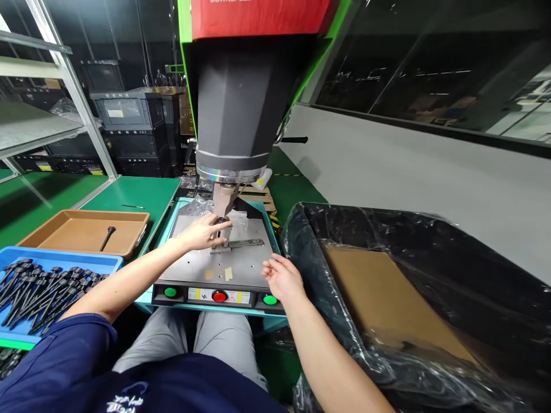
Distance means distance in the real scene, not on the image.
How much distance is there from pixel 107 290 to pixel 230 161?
364mm

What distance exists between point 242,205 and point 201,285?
48.8 cm

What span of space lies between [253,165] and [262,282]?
447mm

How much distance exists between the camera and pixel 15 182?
0.564m

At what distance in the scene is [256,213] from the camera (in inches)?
32.75

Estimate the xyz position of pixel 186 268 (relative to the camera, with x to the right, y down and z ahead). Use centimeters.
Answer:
(-25.8, 25.8, 50.0)

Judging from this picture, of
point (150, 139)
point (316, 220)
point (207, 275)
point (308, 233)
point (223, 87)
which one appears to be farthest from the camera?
point (150, 139)

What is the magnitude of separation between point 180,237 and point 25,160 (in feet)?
6.514

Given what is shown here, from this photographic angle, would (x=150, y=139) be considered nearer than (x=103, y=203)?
No

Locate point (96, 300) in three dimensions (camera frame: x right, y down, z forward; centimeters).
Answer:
(-27.4, 20.7, 20.6)

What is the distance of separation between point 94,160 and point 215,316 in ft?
5.570

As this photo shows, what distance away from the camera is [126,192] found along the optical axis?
80.3 cm

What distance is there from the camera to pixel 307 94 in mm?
3495

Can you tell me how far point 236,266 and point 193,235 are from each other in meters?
0.255

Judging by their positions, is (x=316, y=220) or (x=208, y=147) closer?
(x=208, y=147)

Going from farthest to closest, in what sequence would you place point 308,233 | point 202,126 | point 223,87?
point 308,233
point 202,126
point 223,87

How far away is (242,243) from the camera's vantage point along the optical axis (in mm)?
642

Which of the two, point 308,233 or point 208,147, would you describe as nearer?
point 208,147

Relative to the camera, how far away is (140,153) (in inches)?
45.94

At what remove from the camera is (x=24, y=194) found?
20.56 inches

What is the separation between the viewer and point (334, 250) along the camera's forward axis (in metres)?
1.021

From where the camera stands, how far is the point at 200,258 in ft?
1.800

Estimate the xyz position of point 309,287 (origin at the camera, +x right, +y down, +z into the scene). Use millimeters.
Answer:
(88, 314, 609)
